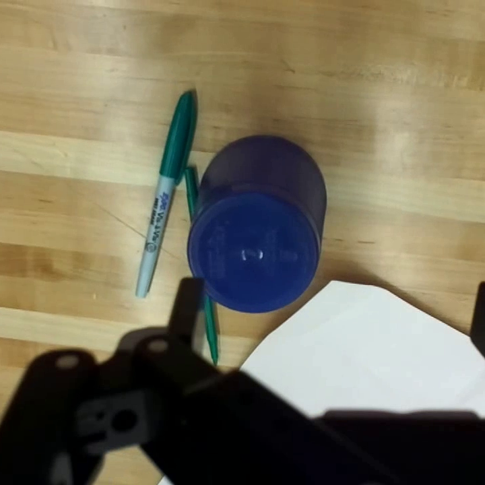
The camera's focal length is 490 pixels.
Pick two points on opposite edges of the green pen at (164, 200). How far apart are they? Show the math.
Physical span ~ 14.4 cm
Opposite edges: (140, 297), (192, 90)
Span in pixels = sqrt((192 - 140)**2 + (297 - 90)**2) = 213 px
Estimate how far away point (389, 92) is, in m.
0.288
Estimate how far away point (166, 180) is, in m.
0.307
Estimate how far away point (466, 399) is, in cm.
35.8
